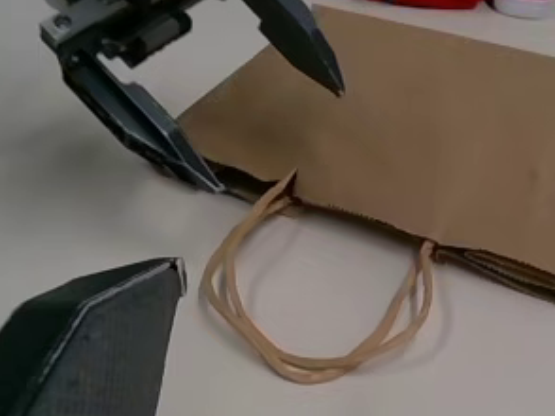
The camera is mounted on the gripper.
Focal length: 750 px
- What's the depth to the point at x=472, y=371?
- approximately 25.5 centimetres
- Compute the depth of the point at x=457, y=331 in camera coordinates.
- approximately 27.6 centimetres
- depth from camera for the point at x=327, y=305
- approximately 29.0 centimetres
- what is distance of the point at x=510, y=269 to the camera
- approximately 29.4 centimetres
- So how far away from us is the point at x=450, y=152 in this picture?
- approximately 33.5 centimetres
- What's the z-distance of the point at x=85, y=295 from the camera?
- approximately 7.9 centimetres
- How far does the camera sit from the point at x=406, y=97?
- approximately 36.5 centimetres
